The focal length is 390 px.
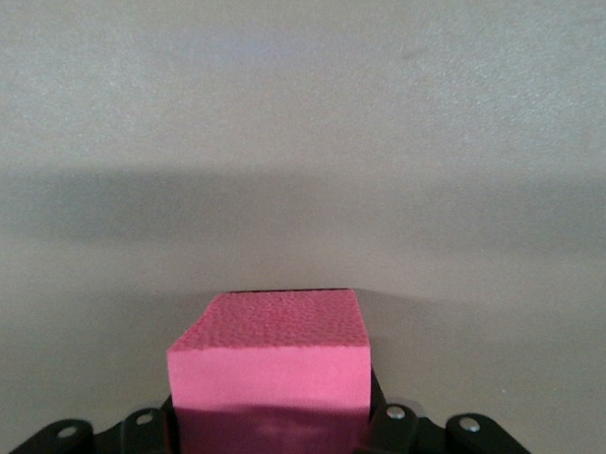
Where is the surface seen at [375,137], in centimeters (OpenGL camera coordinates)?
(3.0, 3.7, -16.1)

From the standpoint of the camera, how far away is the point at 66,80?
165 millimetres

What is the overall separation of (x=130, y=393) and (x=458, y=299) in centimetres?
16.3

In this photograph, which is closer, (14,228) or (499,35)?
(499,35)

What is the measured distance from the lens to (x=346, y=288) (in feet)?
0.574

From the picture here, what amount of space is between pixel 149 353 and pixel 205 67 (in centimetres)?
13.3

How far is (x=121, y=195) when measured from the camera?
0.570 feet

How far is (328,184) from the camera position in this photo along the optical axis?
16.6cm

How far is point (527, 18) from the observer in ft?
0.485

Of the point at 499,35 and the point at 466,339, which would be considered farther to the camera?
the point at 466,339

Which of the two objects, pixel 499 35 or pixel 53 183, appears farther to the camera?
pixel 53 183

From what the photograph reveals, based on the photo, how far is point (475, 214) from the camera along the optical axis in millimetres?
164

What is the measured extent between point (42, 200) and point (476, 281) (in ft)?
0.644

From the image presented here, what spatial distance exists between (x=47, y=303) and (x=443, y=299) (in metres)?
0.185

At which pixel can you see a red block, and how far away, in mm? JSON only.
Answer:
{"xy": [270, 366], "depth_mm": 110}

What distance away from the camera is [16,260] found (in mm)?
183

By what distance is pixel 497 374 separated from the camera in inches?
7.02

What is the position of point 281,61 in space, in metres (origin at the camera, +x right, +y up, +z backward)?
(-0.009, 0.066, -0.158)
